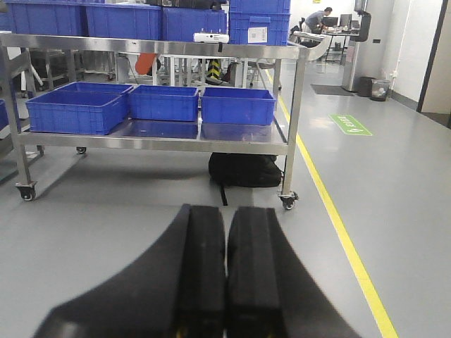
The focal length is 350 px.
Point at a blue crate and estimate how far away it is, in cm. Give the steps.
Location: (152, 102)
Opposite edges: (129, 101), (198, 104)
Apparent span = √((198 − 129)² + (104 − 101)²) = 69 px
Actual span ≈ 41.9 cm
Depth = focal length × actual span / apparent span = 350 × 41.9 / 69 = 212.5 cm
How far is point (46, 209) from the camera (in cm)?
181.1
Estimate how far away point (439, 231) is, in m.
1.788
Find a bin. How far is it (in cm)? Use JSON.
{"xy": [379, 89], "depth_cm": 456.2}
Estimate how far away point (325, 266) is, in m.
1.491
